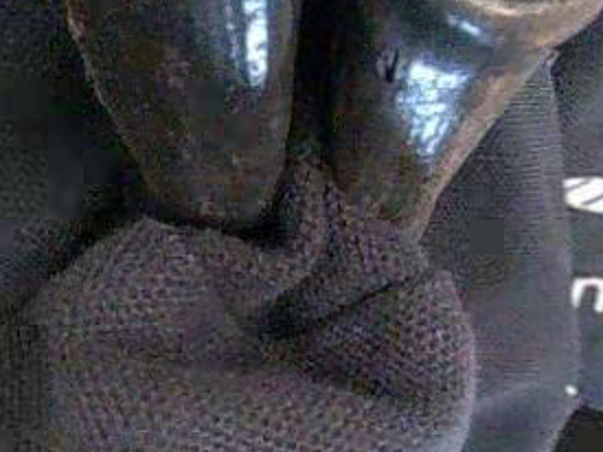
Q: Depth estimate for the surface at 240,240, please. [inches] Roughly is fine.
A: Depth: 3 in.
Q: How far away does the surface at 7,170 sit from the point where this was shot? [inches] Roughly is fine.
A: The camera is 3 in from the surface at 7,170.
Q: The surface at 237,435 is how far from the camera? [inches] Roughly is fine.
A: Roughly 3 in.
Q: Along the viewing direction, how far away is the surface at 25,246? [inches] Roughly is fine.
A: The depth is 3 in.
